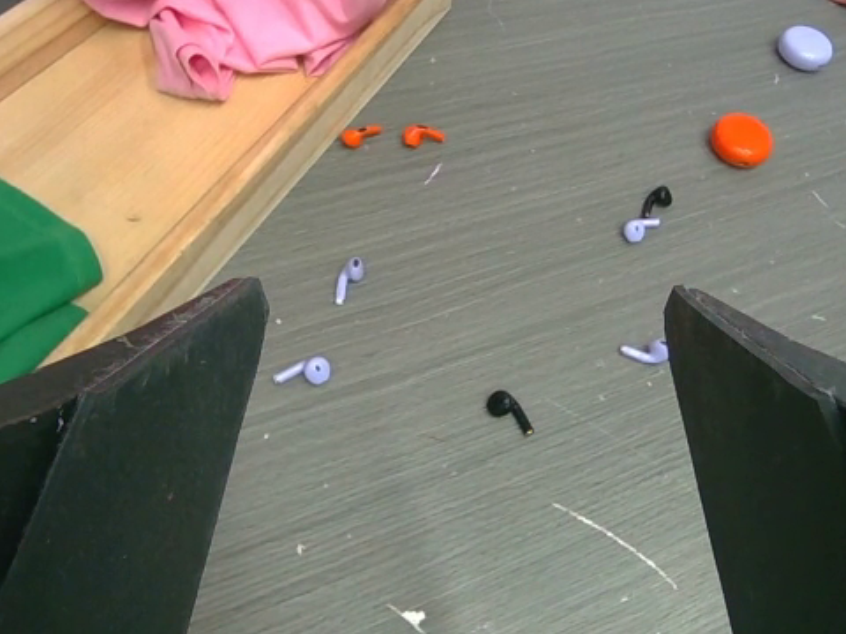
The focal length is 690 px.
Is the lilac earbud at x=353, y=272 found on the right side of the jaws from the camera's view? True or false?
False
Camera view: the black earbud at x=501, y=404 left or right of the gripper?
Right
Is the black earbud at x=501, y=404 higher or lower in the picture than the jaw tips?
Lower
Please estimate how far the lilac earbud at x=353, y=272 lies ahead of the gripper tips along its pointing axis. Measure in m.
Around 0.179 m
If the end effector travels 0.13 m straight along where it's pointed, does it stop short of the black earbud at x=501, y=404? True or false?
False
